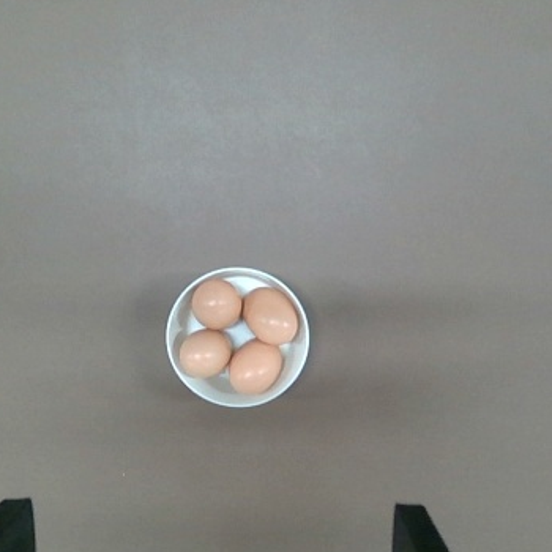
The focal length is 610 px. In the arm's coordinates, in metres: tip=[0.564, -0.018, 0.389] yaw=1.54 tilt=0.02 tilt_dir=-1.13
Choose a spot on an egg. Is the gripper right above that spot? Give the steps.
Egg: pixel (272, 316)
Where the gripper would land: (250, 313)
Gap right in the picture ≈ 0.018 m
Gap up in the picture ≈ -0.001 m
Picture right, in the arm's axes = (cos(yaw), sin(yaw)) = (cos(1.54), sin(1.54)) = (0.031, 1.000)
Picture up, in the arm's axes = (-sin(yaw), cos(yaw)) = (-1.000, 0.031)
Move = gap right · picture right + gap up · picture up = 0.018 · (0.031, 1.000) + (-0.001) · (-1.000, 0.031) = (0.002, 0.018) m
New position = tip + move = (0.564, -0.018) + (0.002, 0.018) = (0.566, 0.000) m
Distance to move = √(0.002² + 0.018²) = 0.018 m
Lined up (within 0.02 m)? 0.018 < 0.02, so yes
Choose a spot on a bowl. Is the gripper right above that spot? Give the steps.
Bowl: pixel (215, 390)
Where the gripper would land: (250, 313)
Gap right in the picture ≈ -0.031 m
Gap up in the picture ≈ -0.068 m
Picture right, in the arm's axes = (cos(yaw), sin(yaw)) = (cos(1.54), sin(1.54)) = (0.031, 1.000)
Picture up, in the arm's axes = (-sin(yaw), cos(yaw)) = (-1.000, 0.031)
Move = gap right · picture right + gap up · picture up = -0.031 · (0.031, 1.000) + (-0.068) · (-1.000, 0.031) = (0.067, -0.033) m
New position = tip + move = (0.564, -0.018) + (0.067, -0.033) = (0.631, -0.051) m
Distance to move = √(0.067² + (-0.033)²) = 0.075 m
Lined up (within 0.02 m)? 0.075 ≥ 0.02, so no
